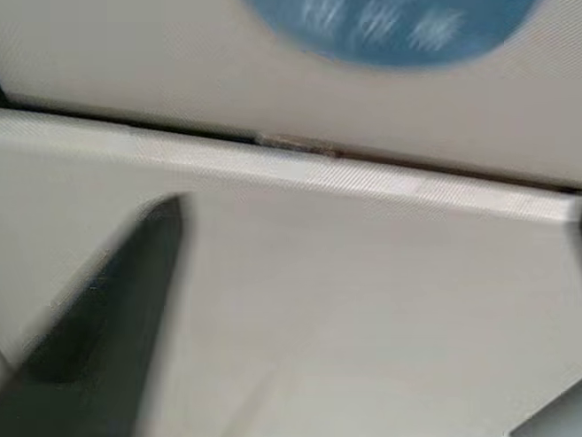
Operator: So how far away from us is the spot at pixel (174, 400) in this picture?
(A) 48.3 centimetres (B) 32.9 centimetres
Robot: A
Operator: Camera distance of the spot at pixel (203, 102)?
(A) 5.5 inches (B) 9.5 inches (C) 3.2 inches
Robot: B
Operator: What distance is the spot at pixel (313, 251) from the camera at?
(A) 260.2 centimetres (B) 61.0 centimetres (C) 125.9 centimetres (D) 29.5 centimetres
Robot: D
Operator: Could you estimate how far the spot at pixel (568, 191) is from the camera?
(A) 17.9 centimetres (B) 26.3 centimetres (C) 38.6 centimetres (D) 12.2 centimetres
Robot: B
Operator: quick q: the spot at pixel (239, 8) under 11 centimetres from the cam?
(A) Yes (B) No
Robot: B
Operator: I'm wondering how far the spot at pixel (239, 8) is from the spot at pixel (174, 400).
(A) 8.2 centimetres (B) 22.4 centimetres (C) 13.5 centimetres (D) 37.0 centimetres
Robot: D
